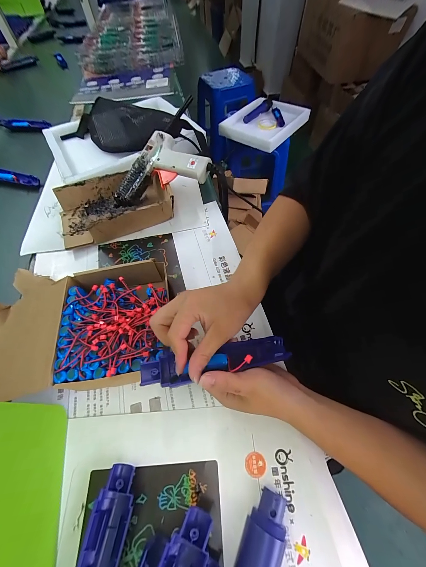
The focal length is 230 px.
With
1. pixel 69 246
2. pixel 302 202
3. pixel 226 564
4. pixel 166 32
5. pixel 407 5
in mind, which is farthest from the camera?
pixel 407 5

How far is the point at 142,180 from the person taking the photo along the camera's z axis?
0.45m

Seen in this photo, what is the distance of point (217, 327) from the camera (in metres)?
0.24

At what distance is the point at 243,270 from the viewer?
29.8 cm

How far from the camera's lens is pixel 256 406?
24.1 cm

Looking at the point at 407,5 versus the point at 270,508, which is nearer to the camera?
the point at 270,508

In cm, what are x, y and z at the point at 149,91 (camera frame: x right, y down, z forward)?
(-22.0, -66.4, 78.0)

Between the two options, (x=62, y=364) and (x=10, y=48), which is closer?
(x=62, y=364)

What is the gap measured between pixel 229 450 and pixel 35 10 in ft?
7.84

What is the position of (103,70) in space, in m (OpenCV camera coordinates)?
(-0.409, -0.797, 0.842)

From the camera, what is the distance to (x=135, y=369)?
0.881ft

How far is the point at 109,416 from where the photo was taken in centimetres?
28.7

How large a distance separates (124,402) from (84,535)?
0.394ft

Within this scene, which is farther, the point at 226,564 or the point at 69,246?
the point at 69,246

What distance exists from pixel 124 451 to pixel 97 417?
0.06 m

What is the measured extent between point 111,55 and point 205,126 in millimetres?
861

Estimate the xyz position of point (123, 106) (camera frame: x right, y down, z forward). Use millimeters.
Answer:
(-237, -471, 599)

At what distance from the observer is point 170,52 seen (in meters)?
0.83

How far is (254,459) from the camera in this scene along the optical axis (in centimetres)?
25.8

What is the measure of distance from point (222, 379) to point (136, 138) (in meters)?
0.60

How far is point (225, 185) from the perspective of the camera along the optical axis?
0.53 m

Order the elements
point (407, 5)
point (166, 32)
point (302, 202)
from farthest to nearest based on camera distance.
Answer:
1. point (407, 5)
2. point (166, 32)
3. point (302, 202)

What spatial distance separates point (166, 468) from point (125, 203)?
17.38 inches
